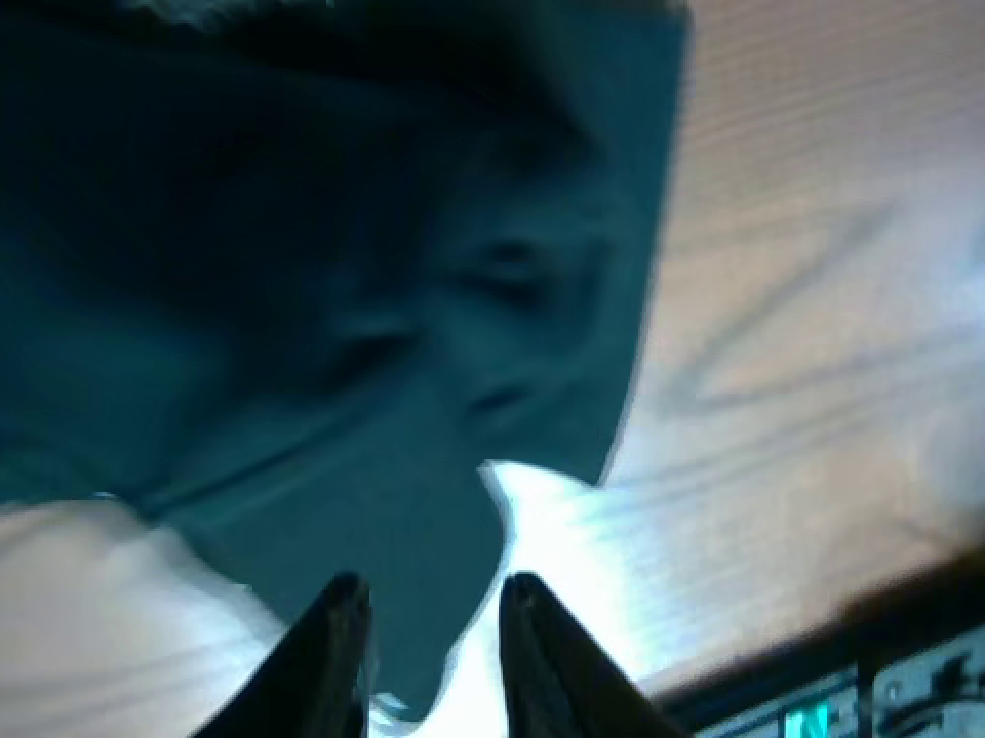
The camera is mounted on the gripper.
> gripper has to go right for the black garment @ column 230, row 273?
Nope
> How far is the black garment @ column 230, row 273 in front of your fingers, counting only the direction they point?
Approximately 12.3 cm.
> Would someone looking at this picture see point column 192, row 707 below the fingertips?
Yep.
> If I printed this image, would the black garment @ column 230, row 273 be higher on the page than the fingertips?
Yep.
